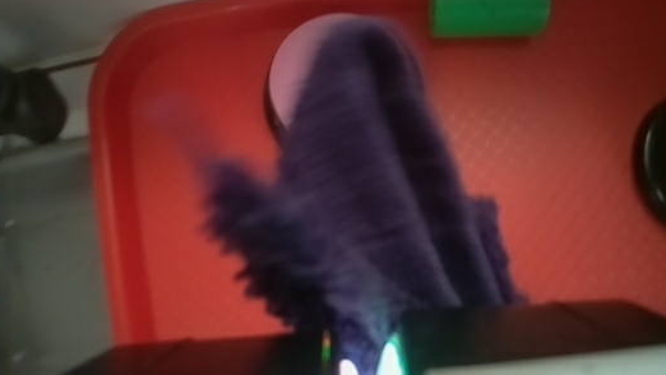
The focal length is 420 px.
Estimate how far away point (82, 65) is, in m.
0.250
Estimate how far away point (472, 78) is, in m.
0.244
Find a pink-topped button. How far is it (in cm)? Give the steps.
Position in the image: (296, 69)
Edge pixels: (270, 106), (331, 14)
Apparent size = √((331 − 270)² + (106 − 14)²) = 110 px
Actual size ≈ 5.7 cm
Distance = focal length × actual size ÷ apparent size = 420 × 5.7 ÷ 110 = 21.8 cm
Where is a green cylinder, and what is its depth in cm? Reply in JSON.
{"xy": [491, 8], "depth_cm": 22.6}
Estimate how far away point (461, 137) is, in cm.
24.3
